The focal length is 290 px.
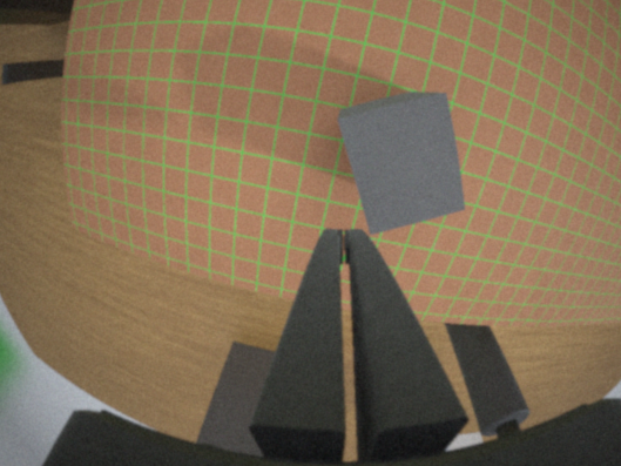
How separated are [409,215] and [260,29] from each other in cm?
13.8

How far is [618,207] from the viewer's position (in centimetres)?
15.7

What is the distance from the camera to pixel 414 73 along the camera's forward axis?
0.142 meters

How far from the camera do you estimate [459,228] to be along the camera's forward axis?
0.186 m

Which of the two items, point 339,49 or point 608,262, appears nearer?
point 339,49

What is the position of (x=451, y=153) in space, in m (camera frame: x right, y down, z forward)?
(0.057, -0.031, 0.102)

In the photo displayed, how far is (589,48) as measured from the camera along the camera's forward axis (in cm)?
10.4

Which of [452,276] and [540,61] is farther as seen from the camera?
[452,276]

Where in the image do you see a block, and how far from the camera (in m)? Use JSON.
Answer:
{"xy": [403, 159], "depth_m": 0.106}

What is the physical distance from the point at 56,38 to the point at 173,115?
68.56 inches

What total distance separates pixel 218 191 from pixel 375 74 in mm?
129

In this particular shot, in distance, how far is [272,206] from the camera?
193 millimetres

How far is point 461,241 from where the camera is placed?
191mm

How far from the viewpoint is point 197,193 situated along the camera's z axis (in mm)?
195

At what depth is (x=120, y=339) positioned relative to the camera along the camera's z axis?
1868mm

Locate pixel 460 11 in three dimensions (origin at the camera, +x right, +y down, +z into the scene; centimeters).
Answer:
(8.9, -13.3, 11.8)

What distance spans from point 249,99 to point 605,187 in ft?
0.986
